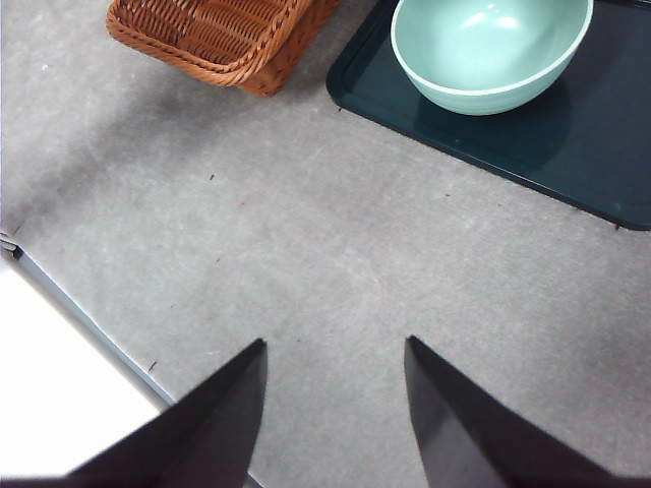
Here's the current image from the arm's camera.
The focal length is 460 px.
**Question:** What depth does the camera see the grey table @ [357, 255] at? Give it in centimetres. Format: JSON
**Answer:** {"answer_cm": 32.2}

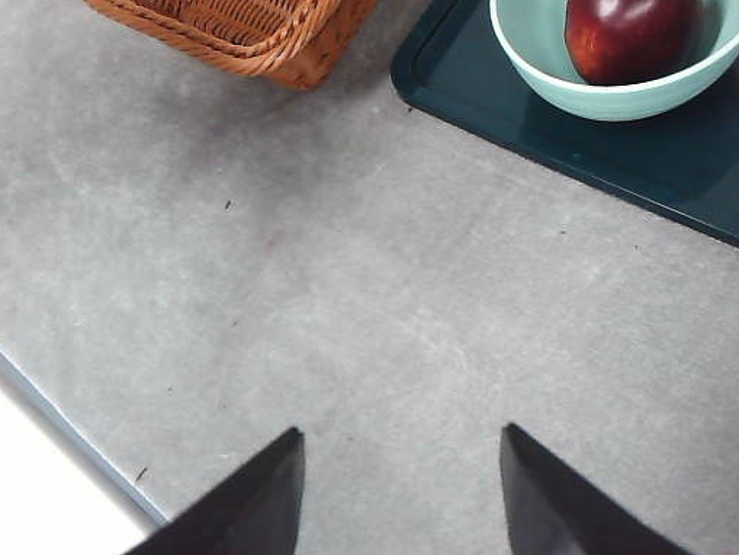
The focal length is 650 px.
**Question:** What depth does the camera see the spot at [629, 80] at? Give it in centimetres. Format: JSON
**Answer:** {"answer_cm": 30.2}

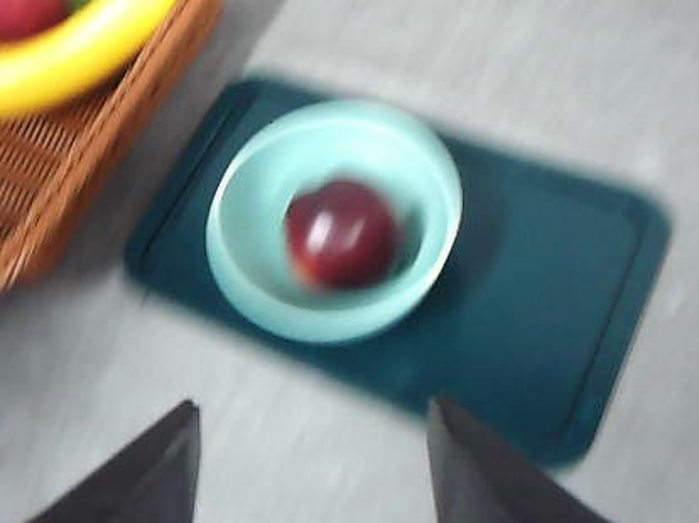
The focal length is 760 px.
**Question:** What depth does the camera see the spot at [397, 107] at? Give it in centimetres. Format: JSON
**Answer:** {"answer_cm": 45.3}

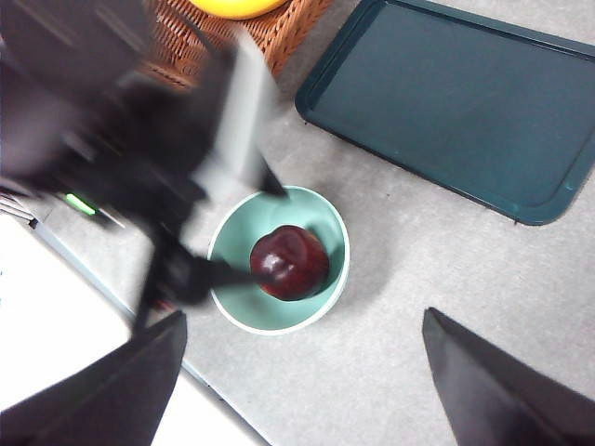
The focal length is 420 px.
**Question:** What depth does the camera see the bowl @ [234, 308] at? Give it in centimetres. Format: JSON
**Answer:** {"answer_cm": 33.9}

